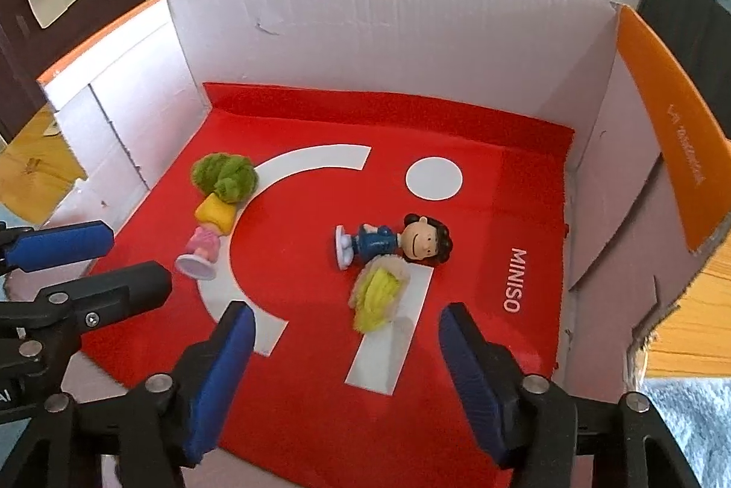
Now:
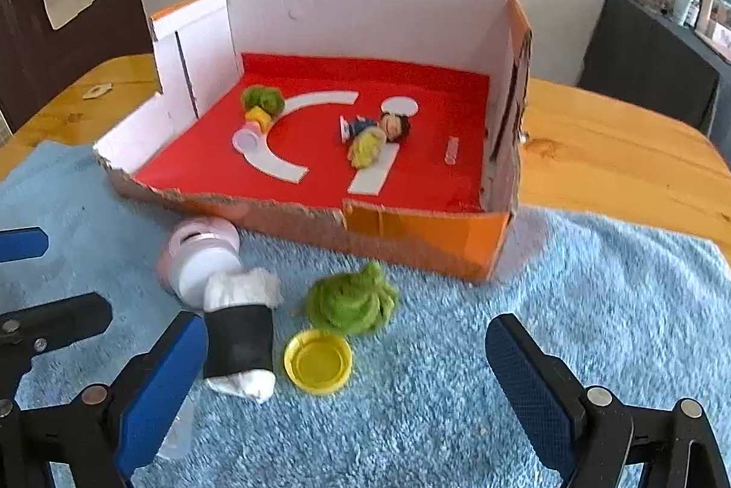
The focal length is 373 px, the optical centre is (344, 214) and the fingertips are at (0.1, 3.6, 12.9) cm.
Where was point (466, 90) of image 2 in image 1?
[537, 147]
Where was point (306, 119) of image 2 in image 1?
[291, 198]
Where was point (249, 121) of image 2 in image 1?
[201, 225]
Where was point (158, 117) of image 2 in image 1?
[87, 212]
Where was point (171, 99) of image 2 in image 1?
[101, 180]
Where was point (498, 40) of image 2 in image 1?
[596, 75]
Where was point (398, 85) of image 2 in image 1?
[432, 135]
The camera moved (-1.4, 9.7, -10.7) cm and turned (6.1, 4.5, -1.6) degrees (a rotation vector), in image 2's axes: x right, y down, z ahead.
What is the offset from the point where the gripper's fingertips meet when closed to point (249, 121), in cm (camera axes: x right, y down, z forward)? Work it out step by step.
Same point in image 1: (201, 225)
Lens distortion: small
With the camera's turn undone = (201, 225) rotated by (-6.1, -4.5, 1.6) degrees = (164, 262)
Disparity in y = 262 - 121 = 141 px
Pixels from centre = 262 - 214 = 48 px
Depth = (focal length * move down - pixels from centre * move ahead) / disparity = (373 * 9.7 - 48 * (-10.7)) / 141 = (3618.1 - (-513.6)) / 141 = 4131.7 / 141 = 29.3 cm
Right of the camera ≈ -7.8 cm
Down from the camera ≈ -7.6 cm
From the fingertips = (right, down, depth) - fingertips = (-7.8, -7.6, 29.3) - (0.1, 3.6, 12.9) = (-7.9, -11.2, 16.4) cm
Would the fingertips close on that exact spot? no
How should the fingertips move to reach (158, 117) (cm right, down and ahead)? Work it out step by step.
Same point in image 1: (87, 212)
Lens distortion: too large to triangulate
Depth by eye ≈ 28.6 cm
Right of the camera ≈ -16.0 cm
Down from the camera ≈ -8.3 cm
From the fingertips = (right, down, depth) - fingertips = (-16.0, -8.3, 28.6) - (0.1, 3.6, 12.9) = (-16.1, -11.9, 15.7) cm
Would the fingertips close on that exact spot? no
